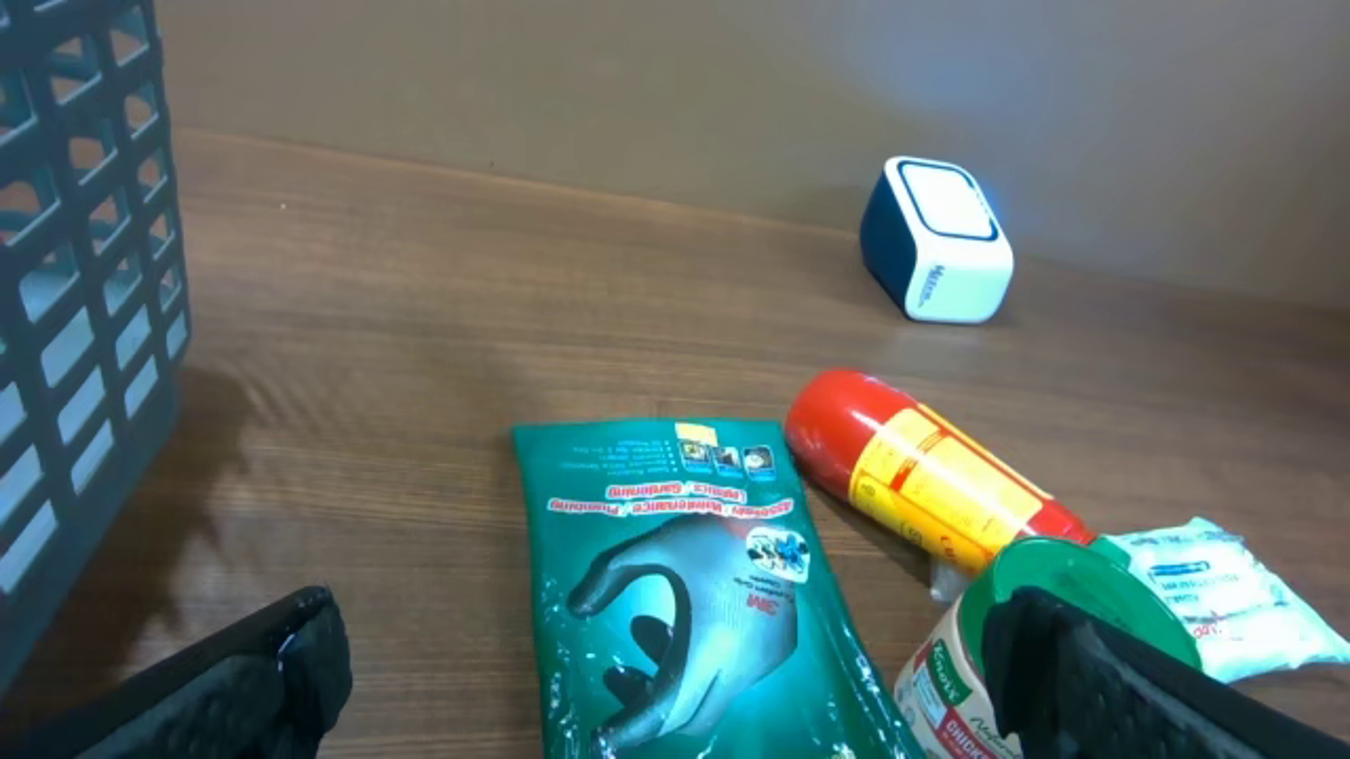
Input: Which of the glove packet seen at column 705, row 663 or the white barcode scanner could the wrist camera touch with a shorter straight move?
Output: the glove packet
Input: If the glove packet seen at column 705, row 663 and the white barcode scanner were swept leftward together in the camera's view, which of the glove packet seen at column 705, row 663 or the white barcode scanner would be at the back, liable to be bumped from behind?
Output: the white barcode scanner
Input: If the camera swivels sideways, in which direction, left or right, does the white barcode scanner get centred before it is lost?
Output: right
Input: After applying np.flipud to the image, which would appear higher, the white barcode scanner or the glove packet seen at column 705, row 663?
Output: the glove packet
